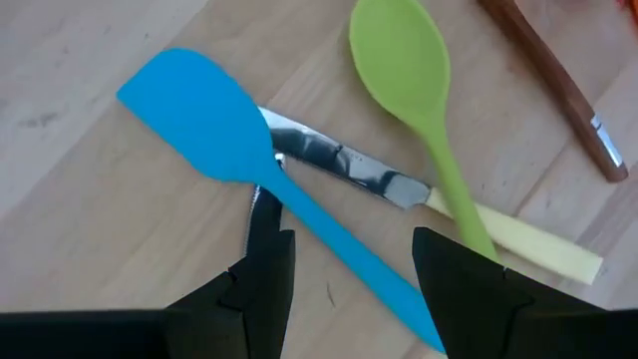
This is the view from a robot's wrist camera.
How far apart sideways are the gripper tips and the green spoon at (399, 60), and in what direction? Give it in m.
0.026 metres right, approximately.
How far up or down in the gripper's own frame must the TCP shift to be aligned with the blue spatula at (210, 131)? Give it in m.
Go 0.029 metres up.
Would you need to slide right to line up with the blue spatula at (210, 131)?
nope
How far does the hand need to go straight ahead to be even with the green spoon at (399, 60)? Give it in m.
About 0.063 metres along the axis.
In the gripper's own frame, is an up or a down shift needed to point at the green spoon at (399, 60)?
Go up.
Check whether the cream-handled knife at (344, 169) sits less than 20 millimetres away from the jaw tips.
nope
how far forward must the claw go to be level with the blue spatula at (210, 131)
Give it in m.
About 0.040 metres.
